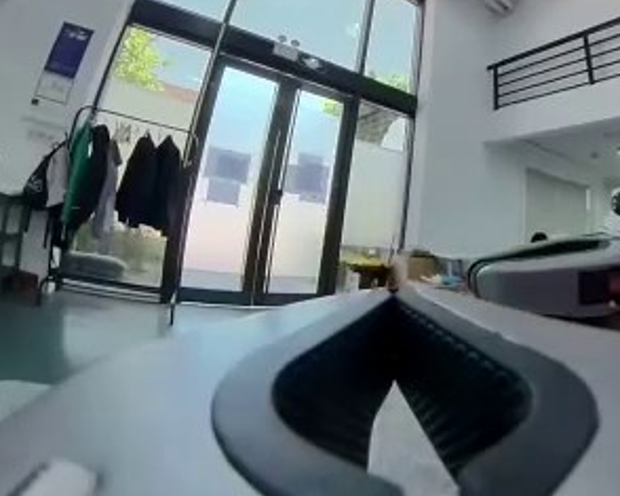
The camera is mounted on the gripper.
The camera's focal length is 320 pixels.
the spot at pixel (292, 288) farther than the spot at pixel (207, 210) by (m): 0.47
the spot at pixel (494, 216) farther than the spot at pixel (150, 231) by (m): 1.36
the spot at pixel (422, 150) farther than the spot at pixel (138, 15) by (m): 1.23
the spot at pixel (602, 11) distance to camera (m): 2.09
